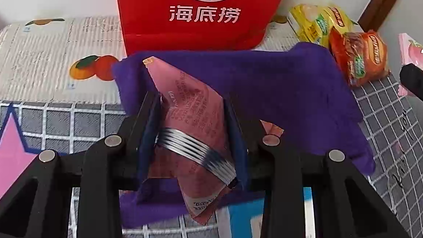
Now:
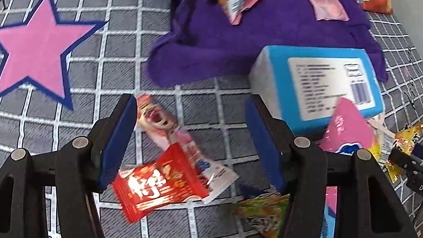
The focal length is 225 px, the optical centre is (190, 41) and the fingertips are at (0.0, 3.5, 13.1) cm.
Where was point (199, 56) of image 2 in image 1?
[161, 212]
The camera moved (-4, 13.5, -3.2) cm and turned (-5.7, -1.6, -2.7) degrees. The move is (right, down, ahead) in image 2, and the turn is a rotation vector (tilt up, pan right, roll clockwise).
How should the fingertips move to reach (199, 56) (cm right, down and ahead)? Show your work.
Match in image 1: (161, 212)
Lens distortion: too large to triangulate
Depth by eye ~ 22.1 cm
Right of the camera = (x - centre x) * depth / focal length = (199 - 190) * 22.1 / 225 = 0.9 cm
Down from the camera = (y - centre y) * depth / focal length = (56 - 41) * 22.1 / 225 = 1.5 cm
From the fingertips = (right, down, depth) - fingertips = (0.9, 1.5, 22.1) - (0.0, 3.5, 13.1) = (0.9, -2.0, 9.0) cm
Between the fingers? no
